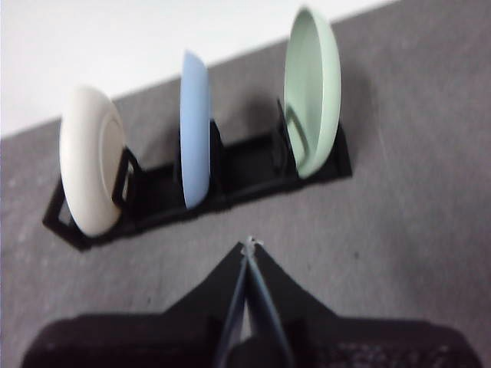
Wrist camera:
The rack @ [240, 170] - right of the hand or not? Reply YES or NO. NO.
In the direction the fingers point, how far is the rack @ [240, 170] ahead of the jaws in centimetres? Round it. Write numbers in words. Thirty-seven centimetres.
